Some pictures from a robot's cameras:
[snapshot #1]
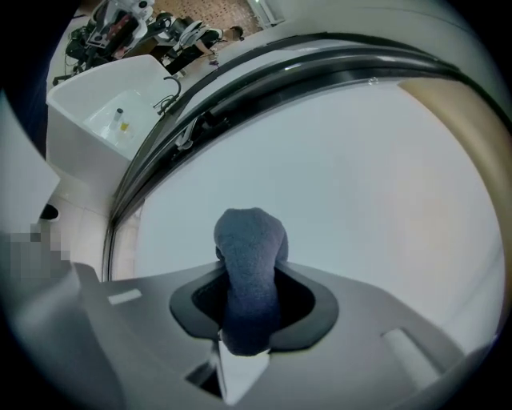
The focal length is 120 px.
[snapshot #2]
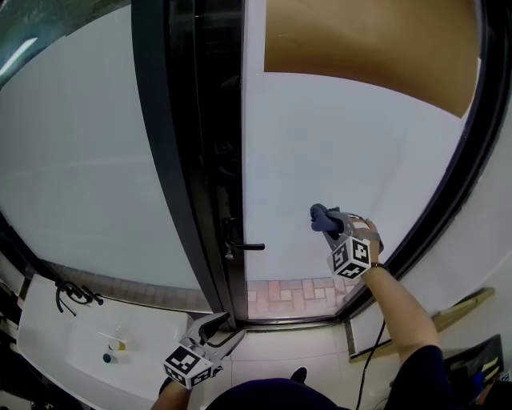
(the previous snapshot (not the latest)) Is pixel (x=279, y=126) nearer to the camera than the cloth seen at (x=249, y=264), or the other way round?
the cloth seen at (x=249, y=264)
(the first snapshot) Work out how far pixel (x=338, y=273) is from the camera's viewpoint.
8.3 cm
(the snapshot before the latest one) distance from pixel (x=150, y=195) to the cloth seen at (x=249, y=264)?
45.3 cm
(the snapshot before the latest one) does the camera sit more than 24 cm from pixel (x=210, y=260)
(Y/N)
N
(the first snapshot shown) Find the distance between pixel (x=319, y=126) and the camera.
14.6 cm
